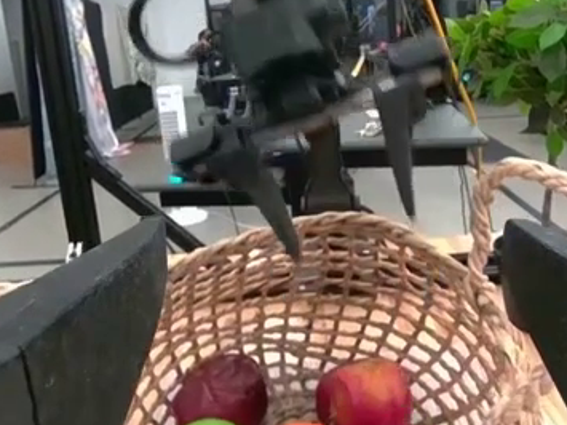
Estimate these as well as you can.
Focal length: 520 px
in my own camera frame should I move up or down so I'm pointing straight at the red fruit seen at (x=364, y=393) -> down
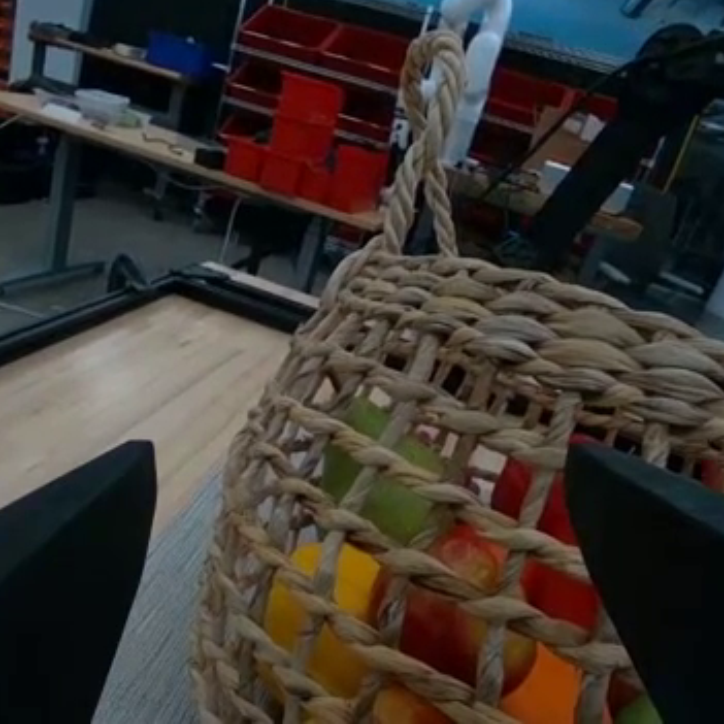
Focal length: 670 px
in my own camera frame should I move up or down so I'm pointing straight at the green pear seen at (x=395, y=508) -> down
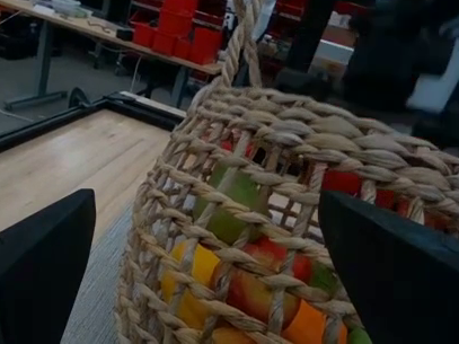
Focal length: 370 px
in my own camera frame should I move up or down so I'm pointing straight at the green pear seen at (x=226, y=226) -> down
